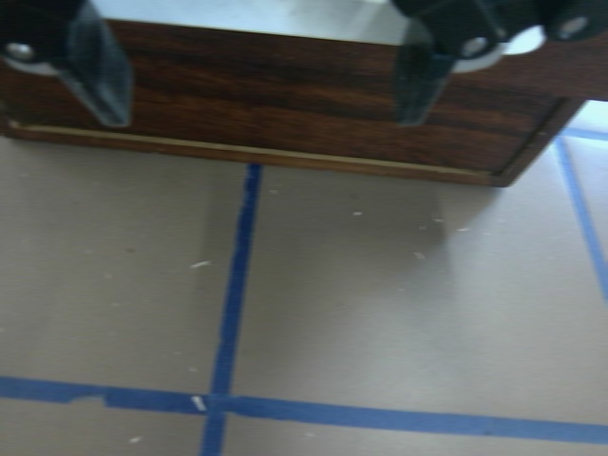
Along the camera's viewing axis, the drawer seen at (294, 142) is 29 centimeters out.
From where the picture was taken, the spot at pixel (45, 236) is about 26 centimeters away.
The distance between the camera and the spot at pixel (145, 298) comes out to 25 centimeters.
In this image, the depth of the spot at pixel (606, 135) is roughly 37 centimeters.
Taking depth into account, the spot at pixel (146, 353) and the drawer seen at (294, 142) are 15 centimeters apart.
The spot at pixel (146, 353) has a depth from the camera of 23 centimeters.
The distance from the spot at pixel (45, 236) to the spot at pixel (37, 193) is 3 centimeters.
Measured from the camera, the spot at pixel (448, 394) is 24 centimeters away.
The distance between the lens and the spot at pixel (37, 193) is 27 centimeters.
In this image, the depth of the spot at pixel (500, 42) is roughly 10 centimeters.
